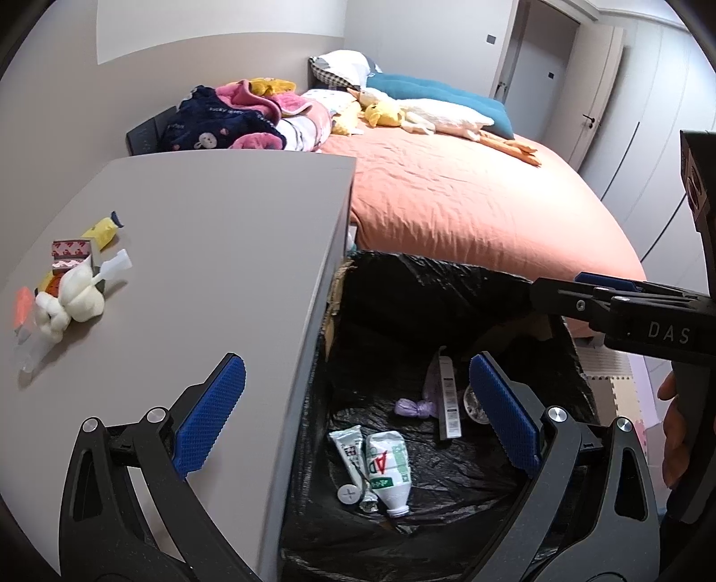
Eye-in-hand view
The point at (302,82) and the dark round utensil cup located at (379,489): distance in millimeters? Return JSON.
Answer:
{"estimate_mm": null}
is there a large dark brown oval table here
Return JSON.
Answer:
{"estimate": false}
